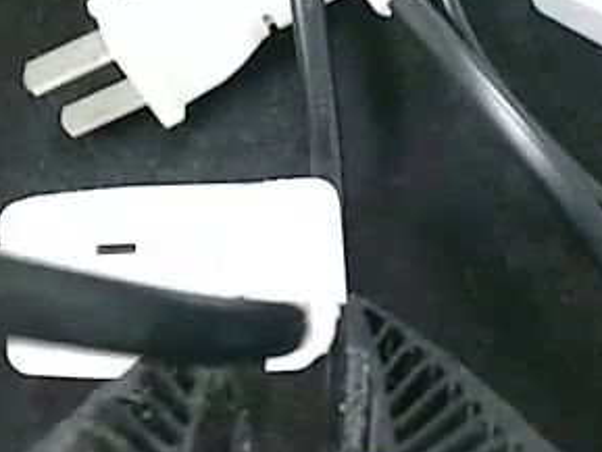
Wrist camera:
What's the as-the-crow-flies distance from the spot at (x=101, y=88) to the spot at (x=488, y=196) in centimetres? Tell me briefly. Close to 6.9 centimeters.
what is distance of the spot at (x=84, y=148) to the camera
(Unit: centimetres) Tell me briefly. I'd estimate 16.4 centimeters.
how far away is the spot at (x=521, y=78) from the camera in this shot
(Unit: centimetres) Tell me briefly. It's roughly 16.0 centimeters from the lens.
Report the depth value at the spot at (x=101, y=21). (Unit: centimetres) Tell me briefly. 14.4 centimeters, roughly.
